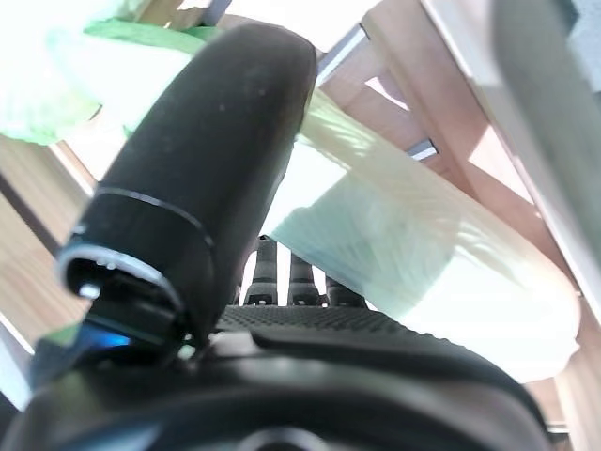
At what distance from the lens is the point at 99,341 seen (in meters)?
0.050

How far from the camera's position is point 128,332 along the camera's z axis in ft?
0.162
